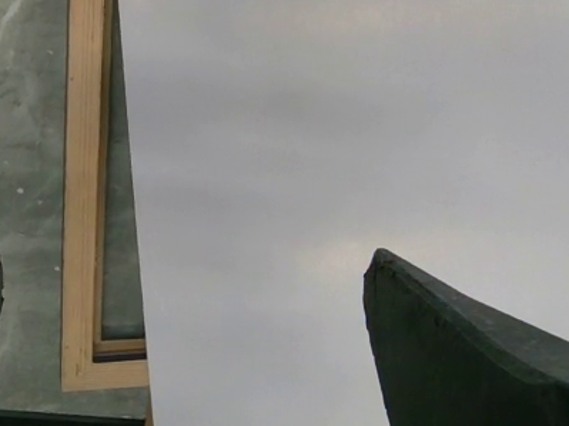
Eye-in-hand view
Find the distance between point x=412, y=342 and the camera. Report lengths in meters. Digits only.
0.119
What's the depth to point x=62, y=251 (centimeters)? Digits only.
29.6
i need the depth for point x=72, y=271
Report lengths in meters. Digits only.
0.284
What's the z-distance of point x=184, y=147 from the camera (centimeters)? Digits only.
29.3
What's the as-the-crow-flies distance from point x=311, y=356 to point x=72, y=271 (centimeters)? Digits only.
13.3
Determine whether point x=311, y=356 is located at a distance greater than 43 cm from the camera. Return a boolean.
False
